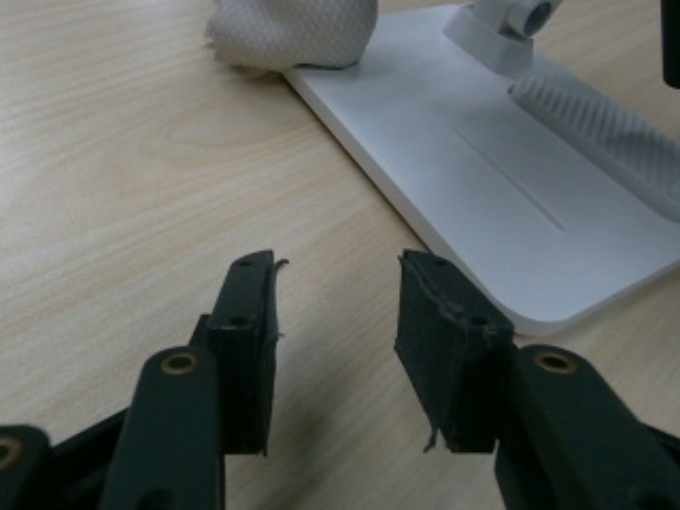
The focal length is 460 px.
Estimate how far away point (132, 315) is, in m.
0.124
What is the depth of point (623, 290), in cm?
13.4
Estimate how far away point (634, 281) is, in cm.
13.6
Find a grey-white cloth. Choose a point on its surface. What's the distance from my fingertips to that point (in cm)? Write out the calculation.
Where the fingertips would meet: at (340, 286), depth ≈ 11.4 cm
Grey-white cloth: at (273, 35), depth ≈ 17.8 cm
Forward = object depth - fingertip depth = 17.8 - 11.4 = 6.4 cm
Right of the fingertips ≈ -2.1 cm
Down from the fingertips ≈ -9.3 cm
Distance = √(forward² + right² + down²) = √(6.4² + (-2.1)² + (-9.3)²) = 11.5 cm
